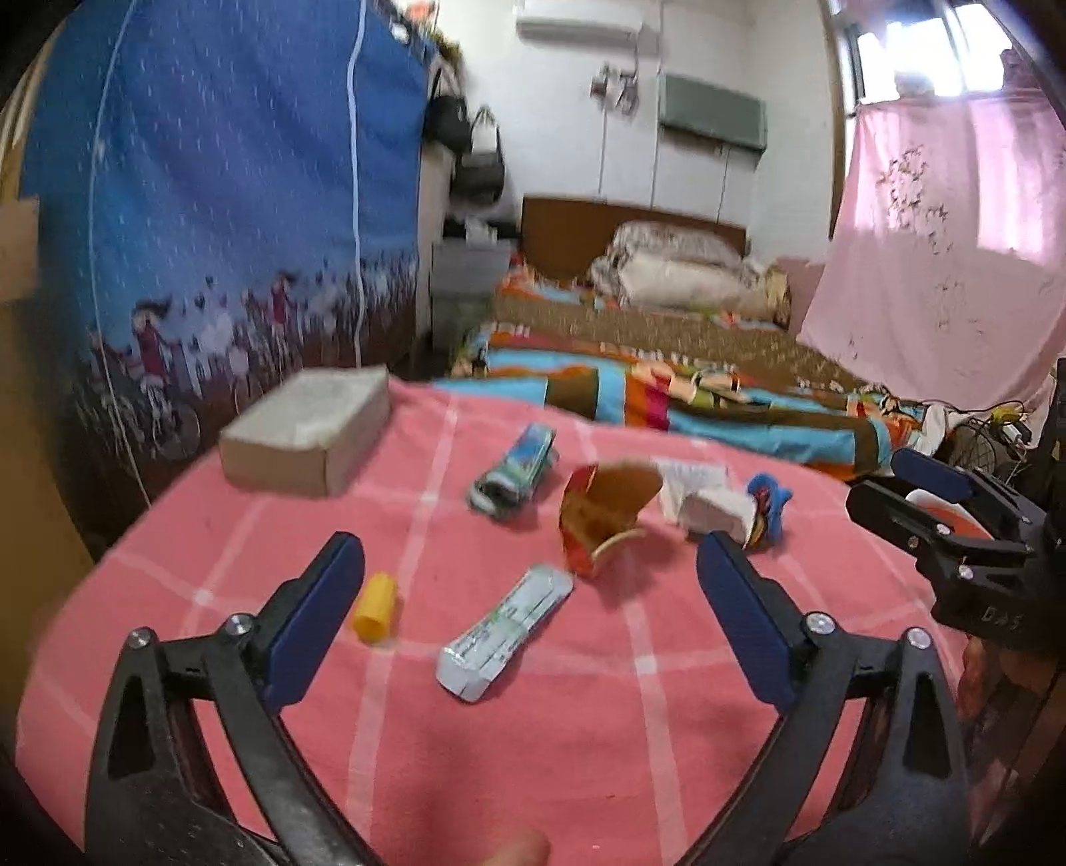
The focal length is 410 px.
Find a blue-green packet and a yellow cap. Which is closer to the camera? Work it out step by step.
Blue-green packet: at (515, 469), depth ≈ 23.4 cm
Yellow cap: at (377, 607), depth ≈ 14.5 cm
Comparison: 14.5 < 23.4
Closer: yellow cap
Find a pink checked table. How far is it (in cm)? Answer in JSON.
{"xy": [520, 747], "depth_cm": 11.1}
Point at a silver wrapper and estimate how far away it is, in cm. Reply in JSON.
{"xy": [505, 632], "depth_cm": 14.6}
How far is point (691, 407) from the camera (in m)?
0.597
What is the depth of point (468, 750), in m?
0.109
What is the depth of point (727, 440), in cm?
58.0
